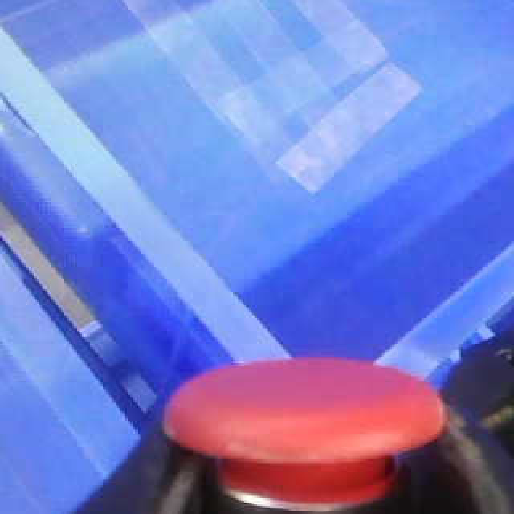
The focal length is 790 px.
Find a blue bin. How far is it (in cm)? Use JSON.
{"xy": [384, 148], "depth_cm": 52.4}
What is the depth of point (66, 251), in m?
0.315
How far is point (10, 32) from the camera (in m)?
0.462
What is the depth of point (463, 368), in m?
0.181
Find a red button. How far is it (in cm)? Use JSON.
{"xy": [299, 429], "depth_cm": 8.3}
